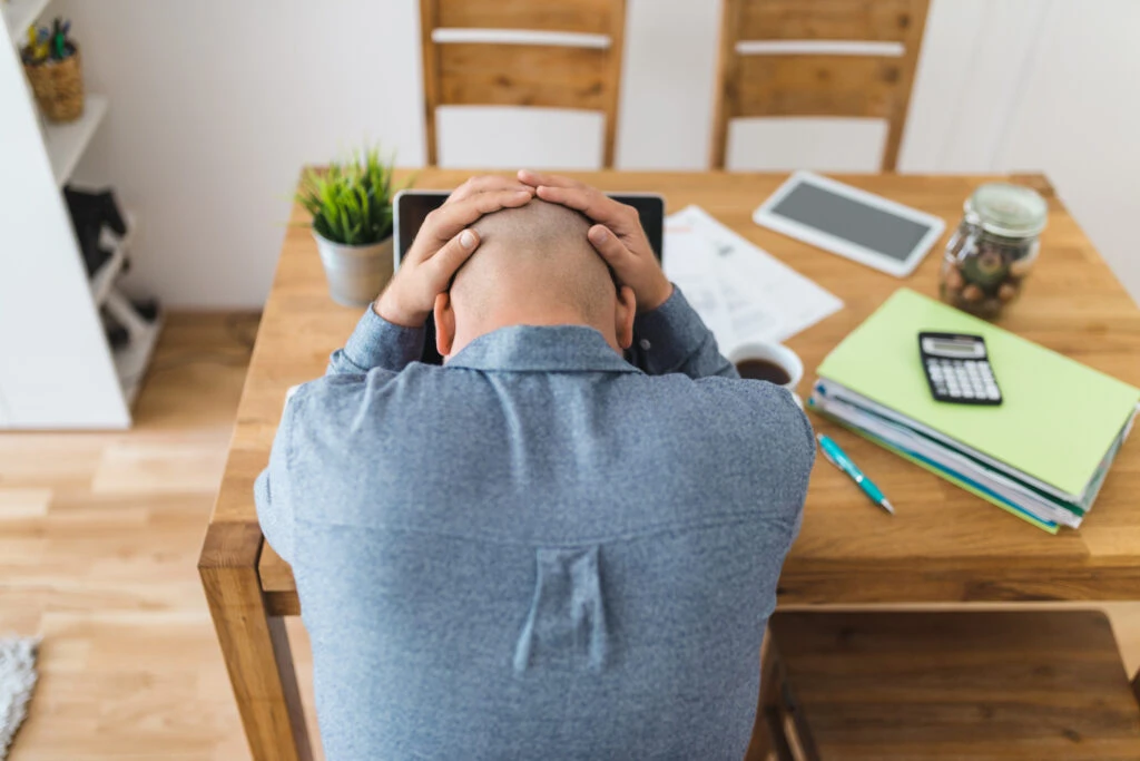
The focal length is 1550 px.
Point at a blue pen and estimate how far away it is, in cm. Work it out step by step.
Pixel: (853, 471)
Opposite edges: (816, 433), (894, 514)
Span in the image = sqrt((894 - 816)**2 + (514 - 433)**2) = 112 px
Actual span ~ 11.3 cm
Depth = focal length * actual span / span in the image = 1550 * 11.3 / 112 = 156.4 cm
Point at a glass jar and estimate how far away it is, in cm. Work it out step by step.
Pixel: (992, 249)
Opposite edges: (963, 311), (1020, 186)
Span in the image = sqrt((1020 - 963)**2 + (311 - 186)**2) = 137 px
Actual span ~ 15.0 cm
Depth = focal length * actual span / span in the image = 1550 * 15.0 / 137 = 169.7 cm
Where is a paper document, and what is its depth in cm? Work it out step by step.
Pixel: (738, 282)
Opposite edges: (665, 234), (811, 325)
Span in the image = sqrt((811 - 665)**2 + (325 - 234)**2) = 172 px
Actual span ~ 19.9 cm
Depth = focal length * actual span / span in the image = 1550 * 19.9 / 172 = 179.3 cm
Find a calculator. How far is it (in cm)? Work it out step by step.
Pixel: (959, 369)
Opposite edges: (919, 333), (1000, 402)
Span in the image = sqrt((1000 - 919)**2 + (402 - 333)**2) = 106 px
Actual span ~ 11.2 cm
Depth = focal length * actual span / span in the image = 1550 * 11.2 / 106 = 163.8 cm
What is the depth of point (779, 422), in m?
1.298
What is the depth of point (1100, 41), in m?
2.432
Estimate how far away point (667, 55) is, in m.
2.431
